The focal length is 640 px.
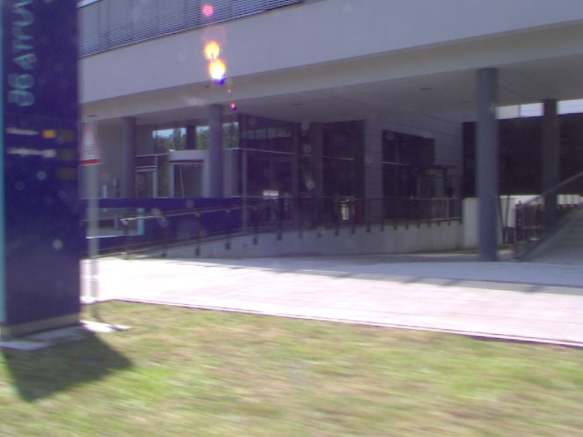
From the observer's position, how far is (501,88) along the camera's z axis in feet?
57.0

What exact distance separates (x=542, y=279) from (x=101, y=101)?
16.1 meters

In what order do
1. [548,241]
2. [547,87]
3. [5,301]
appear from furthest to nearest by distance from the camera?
[547,87] → [548,241] → [5,301]

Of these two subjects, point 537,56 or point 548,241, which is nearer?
point 537,56

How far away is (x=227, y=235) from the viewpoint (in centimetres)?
1888

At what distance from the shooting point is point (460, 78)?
15.9m

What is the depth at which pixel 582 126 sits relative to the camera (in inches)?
1237

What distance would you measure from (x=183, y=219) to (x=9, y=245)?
1139 cm

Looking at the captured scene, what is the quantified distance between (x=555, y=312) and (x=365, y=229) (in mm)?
15764

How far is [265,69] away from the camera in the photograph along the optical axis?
1730 centimetres

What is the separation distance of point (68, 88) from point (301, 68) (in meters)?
10.6

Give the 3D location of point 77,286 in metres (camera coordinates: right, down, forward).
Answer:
(-2.37, 0.73, 6.94)

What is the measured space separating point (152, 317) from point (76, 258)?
3.98ft

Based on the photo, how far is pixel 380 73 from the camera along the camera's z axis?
16134mm

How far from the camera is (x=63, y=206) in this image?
6.78 meters

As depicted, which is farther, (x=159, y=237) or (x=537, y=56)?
(x=159, y=237)

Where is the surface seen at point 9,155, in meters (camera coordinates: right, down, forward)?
(-2.82, -0.60, 6.22)

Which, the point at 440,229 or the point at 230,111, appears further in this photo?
the point at 440,229

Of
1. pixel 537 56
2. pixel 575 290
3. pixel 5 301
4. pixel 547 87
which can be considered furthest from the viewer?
pixel 547 87

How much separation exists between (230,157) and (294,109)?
274cm

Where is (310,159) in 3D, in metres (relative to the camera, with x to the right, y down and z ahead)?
(0.69, -2.19, 24.90)

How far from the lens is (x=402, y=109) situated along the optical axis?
20952 mm

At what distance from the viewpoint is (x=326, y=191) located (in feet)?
88.8
